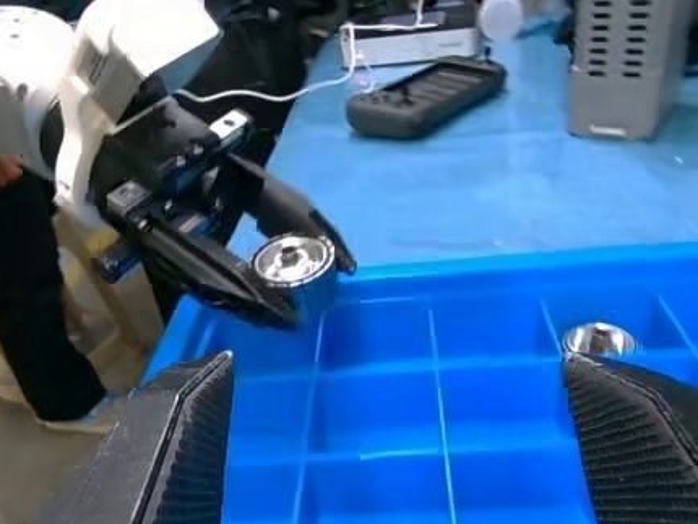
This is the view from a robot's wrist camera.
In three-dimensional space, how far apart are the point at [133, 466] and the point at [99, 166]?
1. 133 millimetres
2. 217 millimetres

2

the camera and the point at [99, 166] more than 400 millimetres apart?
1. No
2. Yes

1

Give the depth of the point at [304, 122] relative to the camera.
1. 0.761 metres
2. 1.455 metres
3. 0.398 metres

1

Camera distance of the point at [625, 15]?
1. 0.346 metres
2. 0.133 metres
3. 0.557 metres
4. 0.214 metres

3

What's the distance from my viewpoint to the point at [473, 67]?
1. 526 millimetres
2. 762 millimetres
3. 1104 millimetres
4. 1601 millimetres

2

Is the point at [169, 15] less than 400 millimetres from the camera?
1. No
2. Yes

2

